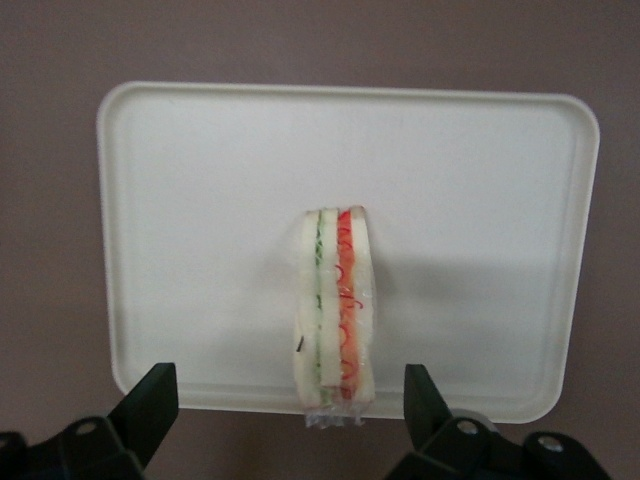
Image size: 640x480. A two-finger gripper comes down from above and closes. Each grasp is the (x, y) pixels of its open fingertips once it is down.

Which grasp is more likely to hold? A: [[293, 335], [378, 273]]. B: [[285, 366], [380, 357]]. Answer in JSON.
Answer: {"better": "B", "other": "finger_hits_object"}

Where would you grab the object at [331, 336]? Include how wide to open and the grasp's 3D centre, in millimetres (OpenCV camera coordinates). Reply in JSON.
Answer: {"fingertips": [[281, 306], [389, 307]], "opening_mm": 73, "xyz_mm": [9, 42, 265]}

